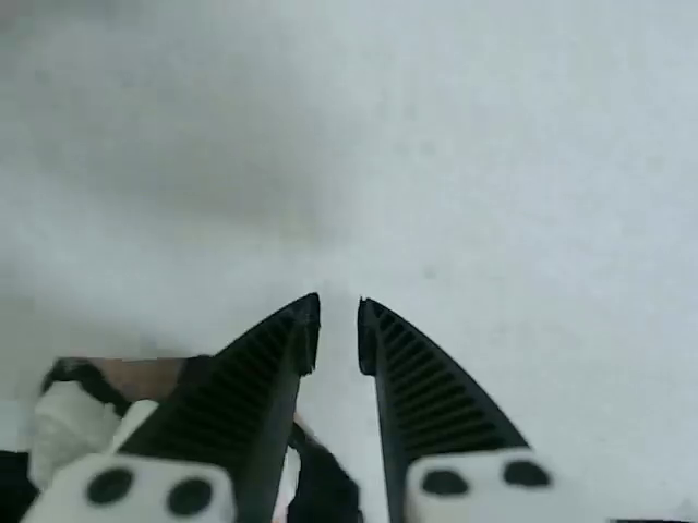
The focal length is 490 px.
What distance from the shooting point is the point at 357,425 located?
0.628 ft

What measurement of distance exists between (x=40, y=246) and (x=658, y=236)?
0.195 meters

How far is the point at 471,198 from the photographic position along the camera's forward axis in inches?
5.51

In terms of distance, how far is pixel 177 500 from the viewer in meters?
0.071

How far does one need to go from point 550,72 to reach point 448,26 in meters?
0.028

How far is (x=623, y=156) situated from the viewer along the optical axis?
131mm

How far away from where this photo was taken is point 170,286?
0.167 metres

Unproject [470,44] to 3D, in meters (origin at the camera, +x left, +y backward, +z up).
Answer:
(-0.027, -0.121, 0.054)

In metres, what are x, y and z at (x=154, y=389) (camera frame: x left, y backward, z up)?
(0.079, -0.189, -0.049)

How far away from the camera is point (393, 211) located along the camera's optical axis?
5.67 inches

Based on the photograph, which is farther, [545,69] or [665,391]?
[665,391]

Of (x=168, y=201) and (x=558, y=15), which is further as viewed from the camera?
(x=168, y=201)

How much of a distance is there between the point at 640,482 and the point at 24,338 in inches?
9.53

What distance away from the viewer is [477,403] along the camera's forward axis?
96 mm

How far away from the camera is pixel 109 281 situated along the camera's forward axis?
0.169m

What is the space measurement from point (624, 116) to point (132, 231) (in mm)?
147

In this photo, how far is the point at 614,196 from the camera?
136 millimetres

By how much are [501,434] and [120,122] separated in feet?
0.420

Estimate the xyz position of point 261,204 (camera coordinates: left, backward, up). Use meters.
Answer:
(0.030, -0.147, 0.017)

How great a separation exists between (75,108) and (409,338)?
0.113m
